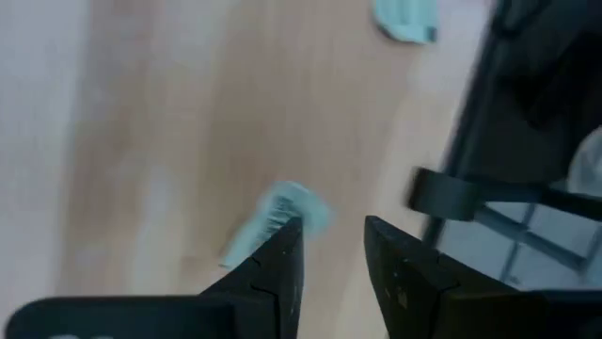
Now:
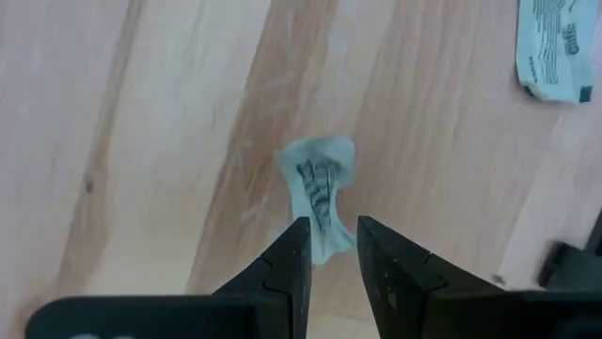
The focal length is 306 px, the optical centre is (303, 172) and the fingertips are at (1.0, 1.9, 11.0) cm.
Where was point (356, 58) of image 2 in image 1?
out of view
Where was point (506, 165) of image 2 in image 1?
[372, 102]
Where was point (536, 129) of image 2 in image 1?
[396, 68]
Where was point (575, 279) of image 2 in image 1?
[435, 200]
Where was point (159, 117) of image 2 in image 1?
out of view
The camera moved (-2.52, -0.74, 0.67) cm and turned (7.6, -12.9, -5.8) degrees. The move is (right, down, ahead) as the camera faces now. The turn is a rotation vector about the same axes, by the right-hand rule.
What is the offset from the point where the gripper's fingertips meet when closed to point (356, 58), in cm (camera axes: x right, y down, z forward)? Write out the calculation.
Match in image 1: out of view, so can't triangulate
Depth by eye ≈ 13.3 cm
Right of the camera = (x − centre x) × depth / focal length = (356 − 303) × 13.3 / 306 = 2.3 cm
Down from the camera = (y − centre y) × depth / focal length = (58 − 172) × 13.3 / 306 = -5.0 cm
Offset = (right, down, depth) − fingertips = (2.3, -5.0, 13.3) − (1.0, 1.9, 11.0) = (1.3, -6.9, 2.3) cm
Would closing now pinch that exact spot? no
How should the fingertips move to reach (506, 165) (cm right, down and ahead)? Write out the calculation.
Match in image 1: (372, 102)
Lens distortion: small
Corrected for the turn = (372, 102) rotated by (-7.6, 12.9, 5.8) degrees = (453, 151)
Shift in x = 453 − 506 = -53 px
Pixels from centre = 453 − 303 = 150 px
Depth = (focal length × move right − pixels from centre × move ahead) / shift = (306 × (-2.52) − 150 × 0.67) / (-53) = (-771.12 − 100.5) / (-53) = -871.62 / (-53) = 16.4 cm
Right of the camera = (x − centre x) × depth / focal length = (506 − 303) × 16.4 / 306 = 10.9 cm
Down from the camera = (y − centre y) × depth / focal length = (165 − 172) × 16.4 / 306 = -0.4 cm
Offset = (right, down, depth) − fingertips = (10.9, -0.4, 16.4) − (1.0, 1.9, 11.0) = (9.9, -2.3, 5.4) cm
Would closing now pinch that exact spot? no
